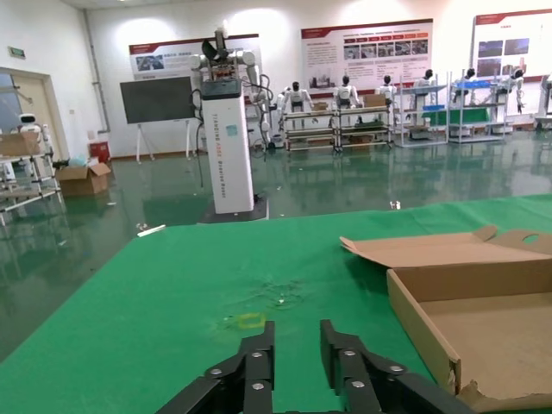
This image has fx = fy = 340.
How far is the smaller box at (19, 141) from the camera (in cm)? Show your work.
True span ≈ 28.2 cm
Edges: (19, 133), (20, 155)
Apparent span = √((20 − 19)² + (155 − 133)²) = 22 px
Depth = focal length × true span / apparent span = 340 × 28.2 / 22 = 435.8 cm
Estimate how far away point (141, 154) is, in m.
6.713
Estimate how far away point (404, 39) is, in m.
6.193
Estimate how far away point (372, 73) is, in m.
6.365
